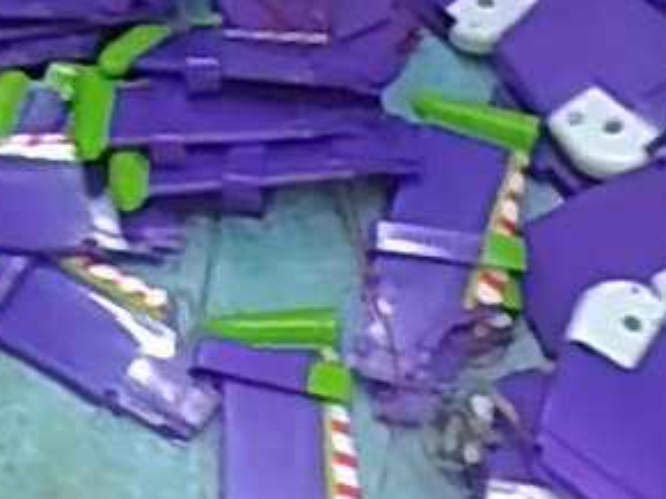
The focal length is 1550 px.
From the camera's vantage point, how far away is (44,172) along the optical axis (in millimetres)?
461

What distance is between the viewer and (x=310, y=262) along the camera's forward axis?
18.47 inches

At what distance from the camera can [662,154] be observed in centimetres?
44.4

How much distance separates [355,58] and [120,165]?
77 millimetres

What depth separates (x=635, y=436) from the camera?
398 mm

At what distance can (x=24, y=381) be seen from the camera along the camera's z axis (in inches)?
17.71

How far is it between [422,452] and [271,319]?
0.057 meters

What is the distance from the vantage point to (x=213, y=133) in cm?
45.2

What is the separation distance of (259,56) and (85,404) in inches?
4.56

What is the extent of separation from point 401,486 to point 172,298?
89mm

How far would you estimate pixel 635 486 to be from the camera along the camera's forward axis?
392 millimetres

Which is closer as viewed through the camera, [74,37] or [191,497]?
[191,497]

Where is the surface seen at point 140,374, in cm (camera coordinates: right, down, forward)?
(-5.5, 3.6, 44.5)

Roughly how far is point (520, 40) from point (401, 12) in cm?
3.8

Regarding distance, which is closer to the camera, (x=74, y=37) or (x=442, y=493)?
(x=442, y=493)

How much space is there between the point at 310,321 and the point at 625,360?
9.2 centimetres

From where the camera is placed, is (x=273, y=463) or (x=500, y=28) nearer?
(x=273, y=463)

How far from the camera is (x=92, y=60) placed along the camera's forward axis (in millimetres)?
476

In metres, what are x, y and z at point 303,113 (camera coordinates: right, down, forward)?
(-0.009, -0.040, 0.453)

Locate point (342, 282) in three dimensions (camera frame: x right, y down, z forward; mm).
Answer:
(3, 10, 468)

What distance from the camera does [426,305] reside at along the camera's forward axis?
443 millimetres
